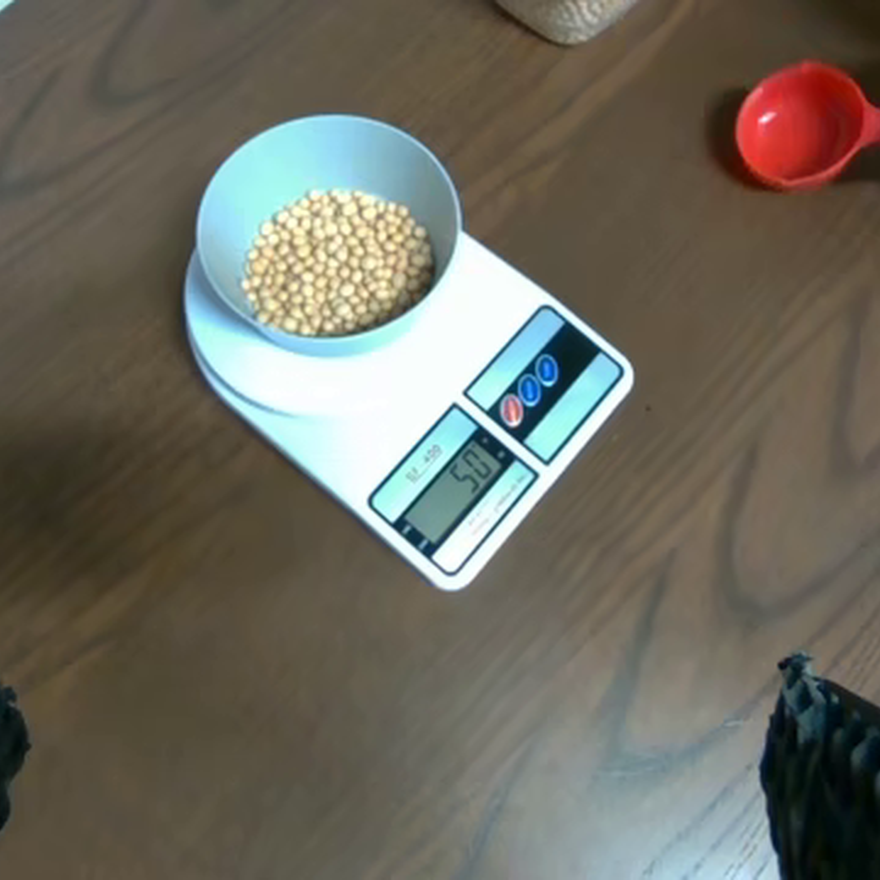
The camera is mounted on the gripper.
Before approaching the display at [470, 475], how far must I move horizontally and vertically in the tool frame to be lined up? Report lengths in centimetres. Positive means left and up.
(-3.7, -11.6)
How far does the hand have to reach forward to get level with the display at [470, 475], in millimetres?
274
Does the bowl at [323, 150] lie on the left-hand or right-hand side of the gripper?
left
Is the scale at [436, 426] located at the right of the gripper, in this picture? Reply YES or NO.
YES
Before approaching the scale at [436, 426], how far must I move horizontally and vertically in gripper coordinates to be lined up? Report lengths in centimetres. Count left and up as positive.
(-2.0, -9.6)
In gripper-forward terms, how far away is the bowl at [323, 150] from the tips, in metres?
0.346
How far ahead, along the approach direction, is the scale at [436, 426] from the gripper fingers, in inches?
11.4
